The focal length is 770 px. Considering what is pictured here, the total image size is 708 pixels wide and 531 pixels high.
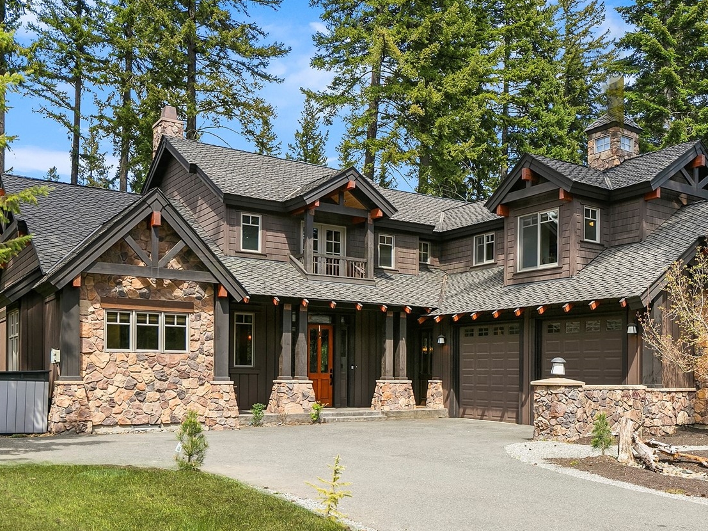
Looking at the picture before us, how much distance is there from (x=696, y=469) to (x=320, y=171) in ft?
51.6

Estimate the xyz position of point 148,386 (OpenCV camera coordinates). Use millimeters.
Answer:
(-4341, 2566, 16869)

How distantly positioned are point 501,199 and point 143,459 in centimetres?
1188

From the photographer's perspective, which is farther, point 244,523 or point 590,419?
point 590,419

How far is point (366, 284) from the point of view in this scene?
21.1 metres

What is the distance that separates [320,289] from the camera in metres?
19.9

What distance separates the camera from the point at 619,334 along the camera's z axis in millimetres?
16440

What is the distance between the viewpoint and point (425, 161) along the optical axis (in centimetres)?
3298

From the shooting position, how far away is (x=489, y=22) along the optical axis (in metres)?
35.3

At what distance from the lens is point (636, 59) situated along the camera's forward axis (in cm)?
3135

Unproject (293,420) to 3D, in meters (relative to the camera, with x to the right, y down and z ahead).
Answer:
(-1.41, 3.68, 18.54)

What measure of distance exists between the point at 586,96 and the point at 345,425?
82.5 ft

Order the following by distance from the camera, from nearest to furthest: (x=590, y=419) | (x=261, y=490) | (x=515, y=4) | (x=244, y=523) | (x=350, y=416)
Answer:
1. (x=244, y=523)
2. (x=261, y=490)
3. (x=590, y=419)
4. (x=350, y=416)
5. (x=515, y=4)

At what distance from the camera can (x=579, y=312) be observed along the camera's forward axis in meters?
17.3

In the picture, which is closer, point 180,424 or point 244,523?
point 244,523

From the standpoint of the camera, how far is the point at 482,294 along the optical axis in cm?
2038

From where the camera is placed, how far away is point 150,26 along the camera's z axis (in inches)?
1212

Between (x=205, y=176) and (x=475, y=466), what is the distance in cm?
1188

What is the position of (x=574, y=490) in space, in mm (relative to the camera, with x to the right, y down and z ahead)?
(2722, 2780, 9354)

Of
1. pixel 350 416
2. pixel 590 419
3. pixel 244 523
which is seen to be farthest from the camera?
pixel 350 416

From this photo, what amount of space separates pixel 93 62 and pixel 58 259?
17.1 meters

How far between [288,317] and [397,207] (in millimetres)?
6431

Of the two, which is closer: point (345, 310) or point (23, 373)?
point (23, 373)
